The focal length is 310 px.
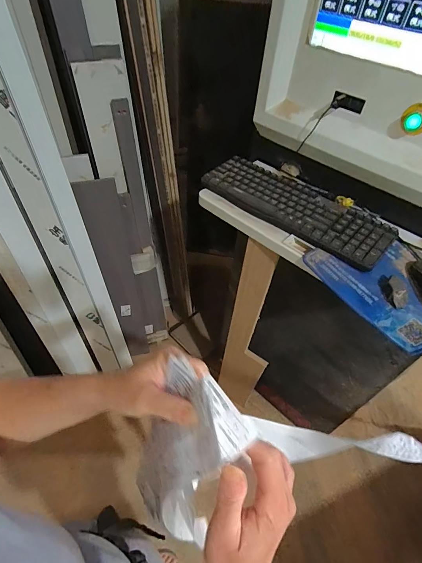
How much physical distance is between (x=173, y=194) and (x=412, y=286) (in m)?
1.053

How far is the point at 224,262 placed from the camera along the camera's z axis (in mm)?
2103

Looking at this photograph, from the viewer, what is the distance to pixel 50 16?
929mm

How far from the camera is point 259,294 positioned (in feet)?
2.487

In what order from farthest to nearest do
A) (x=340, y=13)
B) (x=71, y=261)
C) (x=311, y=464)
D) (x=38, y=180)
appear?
(x=311, y=464)
(x=71, y=261)
(x=38, y=180)
(x=340, y=13)

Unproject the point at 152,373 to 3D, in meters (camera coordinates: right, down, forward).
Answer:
(-0.054, 0.085, 0.277)

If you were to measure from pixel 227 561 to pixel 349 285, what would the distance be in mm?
417

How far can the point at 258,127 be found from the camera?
2.315 feet

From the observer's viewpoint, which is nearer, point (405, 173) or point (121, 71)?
point (405, 173)

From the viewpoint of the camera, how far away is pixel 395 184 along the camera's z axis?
0.607 meters

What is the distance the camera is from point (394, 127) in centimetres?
54.8

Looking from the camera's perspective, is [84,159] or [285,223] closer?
[285,223]

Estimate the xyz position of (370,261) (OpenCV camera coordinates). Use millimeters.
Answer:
(266, -31, 521)

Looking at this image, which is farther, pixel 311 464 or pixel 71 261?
pixel 311 464

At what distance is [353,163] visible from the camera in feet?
2.050

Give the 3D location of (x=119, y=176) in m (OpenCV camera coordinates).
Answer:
(-0.397, -0.449, 1.359)

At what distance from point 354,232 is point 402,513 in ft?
4.412

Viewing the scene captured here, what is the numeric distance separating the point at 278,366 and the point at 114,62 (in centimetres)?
123.4

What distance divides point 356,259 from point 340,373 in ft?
1.883

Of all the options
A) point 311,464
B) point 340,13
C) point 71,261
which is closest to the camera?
point 340,13

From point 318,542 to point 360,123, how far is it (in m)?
1.471

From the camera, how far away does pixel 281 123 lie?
0.656 meters

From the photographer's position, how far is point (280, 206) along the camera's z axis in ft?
1.997
